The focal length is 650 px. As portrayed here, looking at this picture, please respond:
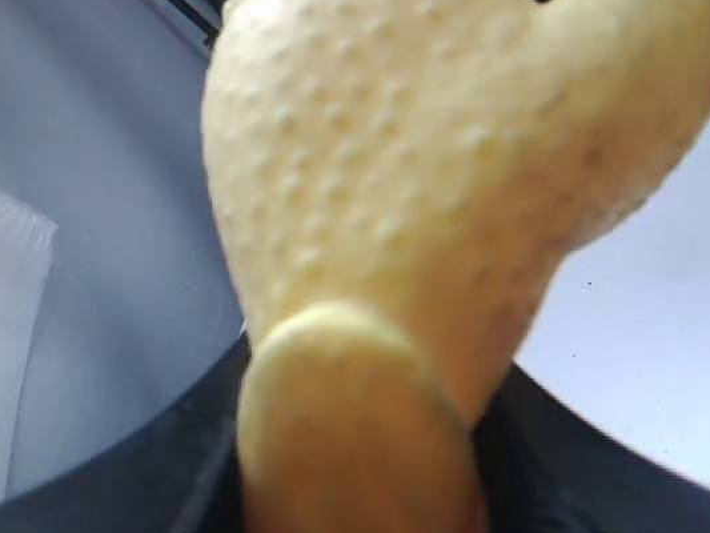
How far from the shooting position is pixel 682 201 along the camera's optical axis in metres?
0.450

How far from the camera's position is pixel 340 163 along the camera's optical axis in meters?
0.087

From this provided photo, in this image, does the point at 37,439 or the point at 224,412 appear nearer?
the point at 224,412

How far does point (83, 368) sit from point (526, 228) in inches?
31.02

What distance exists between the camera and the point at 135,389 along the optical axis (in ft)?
2.705

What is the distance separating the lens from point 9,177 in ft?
2.504

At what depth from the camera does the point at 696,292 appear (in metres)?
0.406

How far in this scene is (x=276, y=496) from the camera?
81mm

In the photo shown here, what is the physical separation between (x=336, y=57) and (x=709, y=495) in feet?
0.220

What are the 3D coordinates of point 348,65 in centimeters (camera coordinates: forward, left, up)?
(8.9, 0.1, 2.8)

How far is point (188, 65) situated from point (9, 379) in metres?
0.506

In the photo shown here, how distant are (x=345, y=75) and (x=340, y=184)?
1.6cm

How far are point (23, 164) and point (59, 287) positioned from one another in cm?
15.2

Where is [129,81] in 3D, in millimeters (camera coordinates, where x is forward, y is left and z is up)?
(900, 313, 256)

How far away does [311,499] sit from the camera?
0.080 metres

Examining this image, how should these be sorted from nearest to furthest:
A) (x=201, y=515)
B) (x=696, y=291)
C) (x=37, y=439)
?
(x=201, y=515) < (x=696, y=291) < (x=37, y=439)

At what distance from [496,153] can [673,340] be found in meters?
0.363

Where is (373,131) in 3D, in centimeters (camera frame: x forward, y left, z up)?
(8.6, -0.2, 1.8)

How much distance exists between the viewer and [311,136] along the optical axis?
3.48 inches

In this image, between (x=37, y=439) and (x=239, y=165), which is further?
(x=37, y=439)

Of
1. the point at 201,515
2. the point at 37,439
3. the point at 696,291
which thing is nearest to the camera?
the point at 201,515

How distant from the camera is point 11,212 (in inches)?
29.63

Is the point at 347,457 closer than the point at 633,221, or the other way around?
the point at 347,457
